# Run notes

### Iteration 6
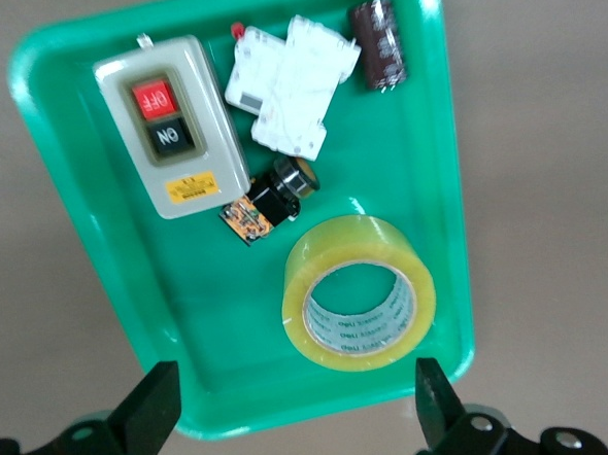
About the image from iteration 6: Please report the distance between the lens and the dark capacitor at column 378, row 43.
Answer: 24.3 cm or so.

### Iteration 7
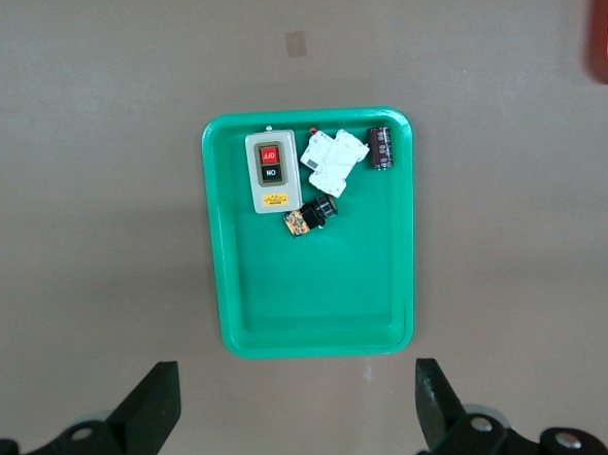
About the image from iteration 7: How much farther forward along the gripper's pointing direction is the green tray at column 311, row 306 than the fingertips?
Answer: Looks like 39.7 cm.
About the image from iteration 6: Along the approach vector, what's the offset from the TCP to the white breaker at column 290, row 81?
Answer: 8.7 cm ahead.
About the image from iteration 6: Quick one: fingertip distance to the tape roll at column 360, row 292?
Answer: Close to 17.8 cm.
